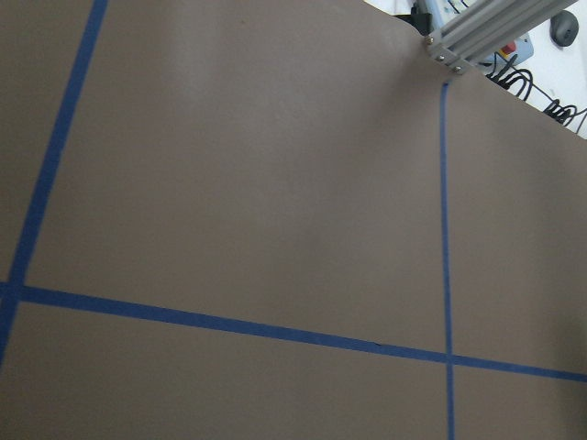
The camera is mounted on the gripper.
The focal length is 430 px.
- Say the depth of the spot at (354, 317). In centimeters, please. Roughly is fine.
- about 40 cm
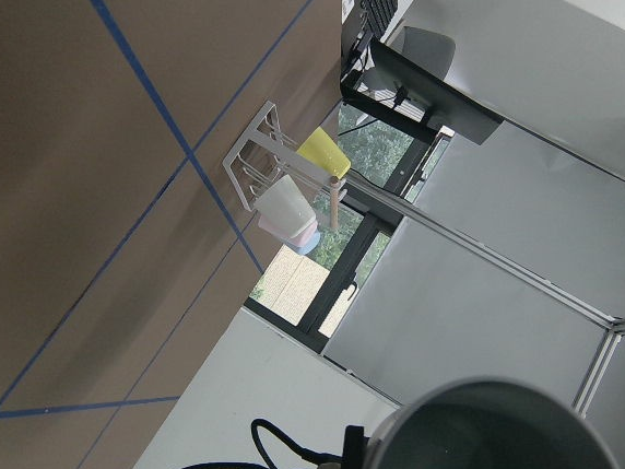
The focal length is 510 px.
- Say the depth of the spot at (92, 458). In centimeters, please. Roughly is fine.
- about 100 cm
